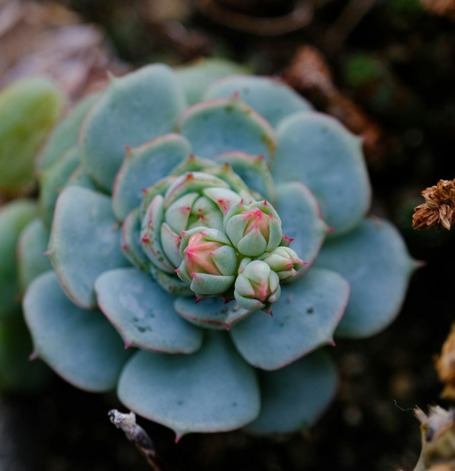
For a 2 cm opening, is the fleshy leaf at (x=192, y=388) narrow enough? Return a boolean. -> False
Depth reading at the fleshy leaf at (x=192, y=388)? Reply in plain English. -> Roughly 17.6 cm from the viewpoint.
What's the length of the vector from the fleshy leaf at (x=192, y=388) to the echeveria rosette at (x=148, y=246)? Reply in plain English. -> About 3.6 cm, straight-line.
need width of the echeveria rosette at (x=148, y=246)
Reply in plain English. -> Around 9.2 cm across.
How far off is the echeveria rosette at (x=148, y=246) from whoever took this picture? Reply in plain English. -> Somewhere near 17.3 cm.
